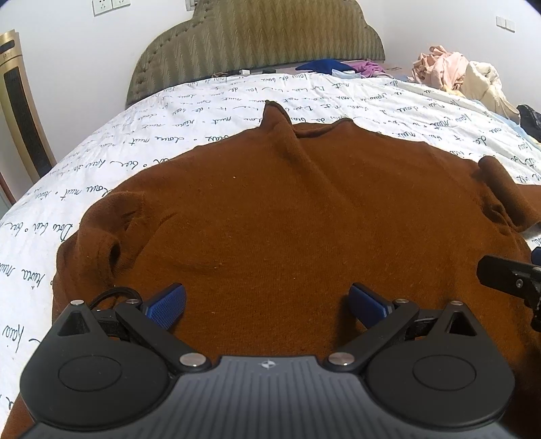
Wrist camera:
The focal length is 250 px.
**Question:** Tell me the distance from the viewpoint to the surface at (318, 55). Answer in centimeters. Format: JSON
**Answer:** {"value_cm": 137}

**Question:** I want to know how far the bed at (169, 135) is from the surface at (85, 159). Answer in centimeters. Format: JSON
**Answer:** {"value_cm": 15}

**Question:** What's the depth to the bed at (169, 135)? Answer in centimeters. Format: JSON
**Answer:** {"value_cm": 36}

